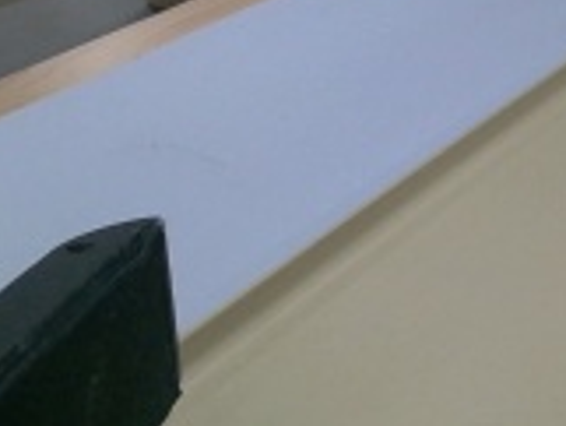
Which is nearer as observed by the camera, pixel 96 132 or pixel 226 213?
pixel 226 213

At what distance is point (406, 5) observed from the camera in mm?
468

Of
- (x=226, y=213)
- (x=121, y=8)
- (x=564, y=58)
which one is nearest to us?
(x=226, y=213)

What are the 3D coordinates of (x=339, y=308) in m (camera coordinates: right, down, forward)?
(0.020, 0.033, 0.268)

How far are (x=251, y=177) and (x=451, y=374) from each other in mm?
146

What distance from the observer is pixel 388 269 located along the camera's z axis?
278 mm

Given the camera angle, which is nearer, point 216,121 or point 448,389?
point 448,389

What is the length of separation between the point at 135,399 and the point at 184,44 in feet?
1.33

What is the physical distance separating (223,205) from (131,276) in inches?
9.70

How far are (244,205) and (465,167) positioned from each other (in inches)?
3.73

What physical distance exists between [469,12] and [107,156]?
222mm

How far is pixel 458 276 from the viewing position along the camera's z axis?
0.27 m

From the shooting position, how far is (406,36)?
43.3 cm

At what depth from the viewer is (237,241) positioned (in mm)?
313

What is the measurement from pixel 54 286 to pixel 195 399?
17.6cm

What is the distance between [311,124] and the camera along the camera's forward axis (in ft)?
1.22

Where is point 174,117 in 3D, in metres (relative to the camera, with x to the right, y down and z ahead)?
(-0.053, -0.048, 0.403)

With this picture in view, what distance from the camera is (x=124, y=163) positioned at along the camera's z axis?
0.38 m

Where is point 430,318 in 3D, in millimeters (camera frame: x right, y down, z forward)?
(50, 36, 255)

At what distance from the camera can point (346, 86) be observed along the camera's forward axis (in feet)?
1.31

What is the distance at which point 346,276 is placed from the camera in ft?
0.92

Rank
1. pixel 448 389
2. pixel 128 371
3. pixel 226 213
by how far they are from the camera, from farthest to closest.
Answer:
1. pixel 226 213
2. pixel 448 389
3. pixel 128 371

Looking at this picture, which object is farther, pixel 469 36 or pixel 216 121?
pixel 469 36
